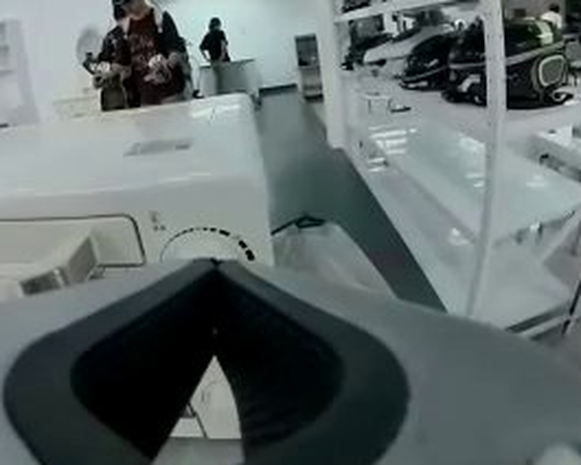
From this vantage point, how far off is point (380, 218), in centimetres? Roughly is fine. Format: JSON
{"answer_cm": 202}
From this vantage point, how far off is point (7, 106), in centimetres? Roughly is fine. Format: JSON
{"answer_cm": 304}
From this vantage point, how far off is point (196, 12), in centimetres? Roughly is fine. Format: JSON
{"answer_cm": 453}
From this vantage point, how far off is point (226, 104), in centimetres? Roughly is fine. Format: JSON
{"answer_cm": 32}
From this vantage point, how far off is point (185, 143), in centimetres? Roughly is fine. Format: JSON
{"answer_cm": 20}
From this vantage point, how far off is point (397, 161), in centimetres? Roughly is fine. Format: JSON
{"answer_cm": 180}
